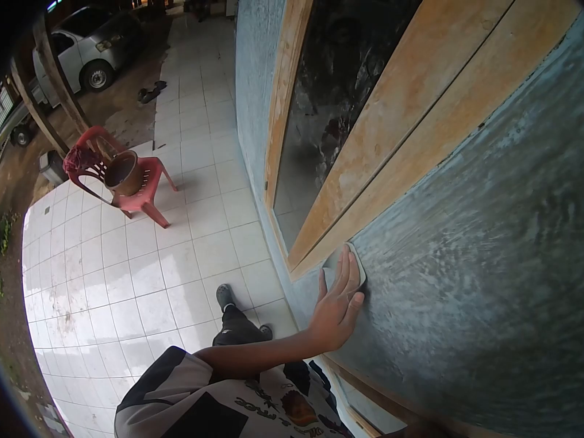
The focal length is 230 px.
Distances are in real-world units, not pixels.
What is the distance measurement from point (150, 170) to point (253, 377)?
1402mm

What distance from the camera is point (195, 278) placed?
58.77 inches

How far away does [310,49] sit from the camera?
33.1cm

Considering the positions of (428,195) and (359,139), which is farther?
(359,139)

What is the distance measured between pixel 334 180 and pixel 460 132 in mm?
253

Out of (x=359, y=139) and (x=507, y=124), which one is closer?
(x=507, y=124)

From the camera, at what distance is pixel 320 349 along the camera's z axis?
0.33 m

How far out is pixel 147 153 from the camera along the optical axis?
168.0cm

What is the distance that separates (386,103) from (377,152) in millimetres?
63

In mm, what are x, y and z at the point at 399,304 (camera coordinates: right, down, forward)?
(148, 119, 270)

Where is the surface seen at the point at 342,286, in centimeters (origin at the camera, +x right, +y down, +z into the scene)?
(8.5, 11.7, 36.8)

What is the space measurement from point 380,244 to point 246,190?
160.7 centimetres

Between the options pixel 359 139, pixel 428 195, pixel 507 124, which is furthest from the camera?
pixel 359 139

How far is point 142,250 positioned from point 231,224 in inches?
31.37

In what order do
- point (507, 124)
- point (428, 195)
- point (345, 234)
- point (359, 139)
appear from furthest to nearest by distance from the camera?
point (345, 234) > point (359, 139) > point (428, 195) > point (507, 124)

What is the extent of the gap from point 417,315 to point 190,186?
1.86 m

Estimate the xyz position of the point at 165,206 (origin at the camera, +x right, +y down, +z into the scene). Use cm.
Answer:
(-104.3, -10.3, 164.0)

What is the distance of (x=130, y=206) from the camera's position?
1.23m

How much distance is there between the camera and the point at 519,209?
0.09 meters

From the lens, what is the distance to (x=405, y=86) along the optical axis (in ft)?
0.55

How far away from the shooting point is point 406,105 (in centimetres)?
17.8

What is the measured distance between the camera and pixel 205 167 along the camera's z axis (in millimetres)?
1820
